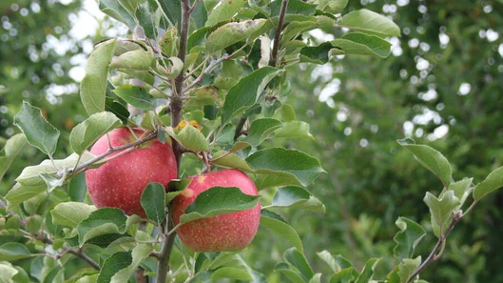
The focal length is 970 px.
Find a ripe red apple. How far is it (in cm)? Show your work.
Pixel: (129, 171)
Edge pixels: (91, 197), (168, 144)
Size in the image = sqrt((168 - 91)**2 + (197 - 144)**2) = 93 px
True size ~ 7.7 cm
Depth = focal length * true size / size in the image = 970 * 7.7 / 93 = 80.3 cm
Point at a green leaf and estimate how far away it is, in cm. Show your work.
Pixel: (286, 165)
Edge pixels: (247, 156), (323, 171)
Size in the image = sqrt((323 - 247)**2 + (171 - 156)**2) = 77 px
True size ~ 6.6 cm
Depth = focal length * true size / size in the image = 970 * 6.6 / 77 = 83.1 cm
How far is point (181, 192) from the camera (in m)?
0.797
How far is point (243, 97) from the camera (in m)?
0.798
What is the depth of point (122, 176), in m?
0.796
